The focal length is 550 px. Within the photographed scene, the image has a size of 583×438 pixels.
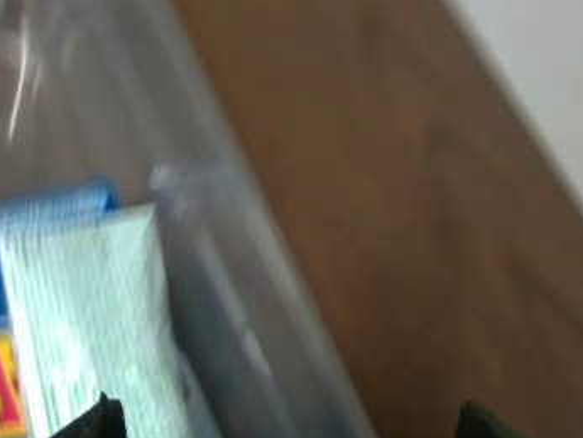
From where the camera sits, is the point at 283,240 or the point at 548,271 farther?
the point at 548,271

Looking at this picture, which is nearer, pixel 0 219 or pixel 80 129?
pixel 0 219

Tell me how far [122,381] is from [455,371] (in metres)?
0.194

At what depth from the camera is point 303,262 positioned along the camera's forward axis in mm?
275

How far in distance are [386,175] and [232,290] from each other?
12.6 centimetres

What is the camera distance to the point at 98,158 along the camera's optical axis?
24.8cm

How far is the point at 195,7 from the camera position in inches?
12.30

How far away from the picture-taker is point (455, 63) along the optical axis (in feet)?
1.323

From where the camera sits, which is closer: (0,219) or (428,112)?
(0,219)

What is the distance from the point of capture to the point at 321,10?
359 millimetres

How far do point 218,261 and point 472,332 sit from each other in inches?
5.98

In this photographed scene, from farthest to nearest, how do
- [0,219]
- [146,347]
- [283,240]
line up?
[283,240] > [0,219] > [146,347]

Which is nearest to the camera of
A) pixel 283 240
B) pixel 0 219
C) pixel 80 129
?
pixel 0 219

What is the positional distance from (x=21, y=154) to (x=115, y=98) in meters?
0.053

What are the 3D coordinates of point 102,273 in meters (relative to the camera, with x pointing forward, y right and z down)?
(0.169, -0.059, 0.017)

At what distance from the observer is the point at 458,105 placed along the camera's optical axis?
0.384 m

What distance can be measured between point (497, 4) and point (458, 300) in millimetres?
236

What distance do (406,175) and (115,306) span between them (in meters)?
0.214

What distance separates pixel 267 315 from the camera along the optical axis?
0.254m

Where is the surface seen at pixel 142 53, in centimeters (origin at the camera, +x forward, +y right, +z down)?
(28.3, -7.6, -8.4)

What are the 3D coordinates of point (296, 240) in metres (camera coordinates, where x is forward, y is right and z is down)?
(0.278, 0.003, 0.011)

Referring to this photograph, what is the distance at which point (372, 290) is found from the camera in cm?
28.7

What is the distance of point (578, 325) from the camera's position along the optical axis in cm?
34.9
